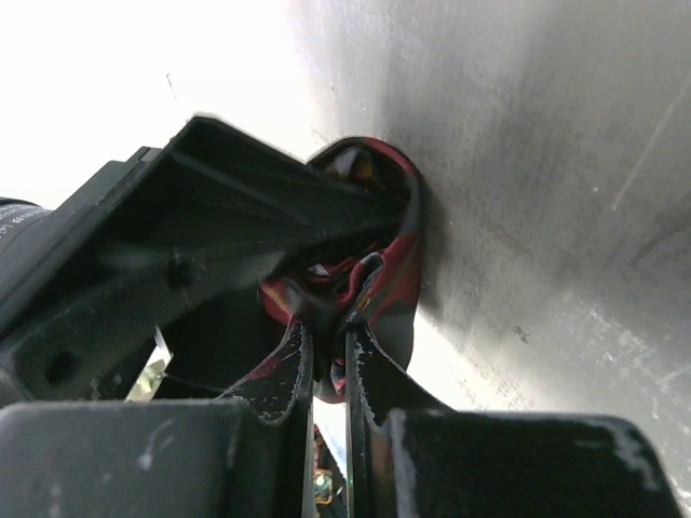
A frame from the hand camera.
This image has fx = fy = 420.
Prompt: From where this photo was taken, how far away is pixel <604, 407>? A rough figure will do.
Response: Approx. 4 in.

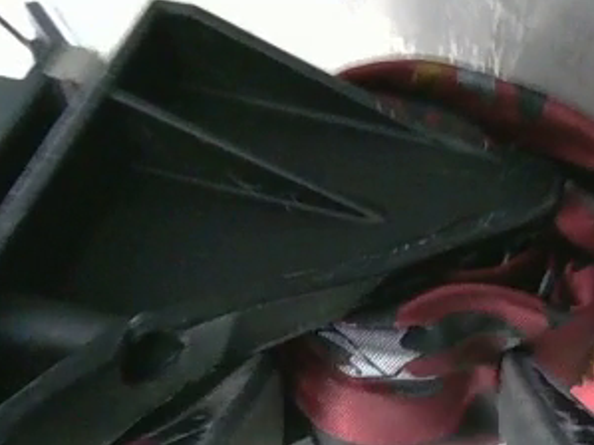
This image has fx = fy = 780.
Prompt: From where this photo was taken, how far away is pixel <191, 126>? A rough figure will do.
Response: Approx. 5 in.

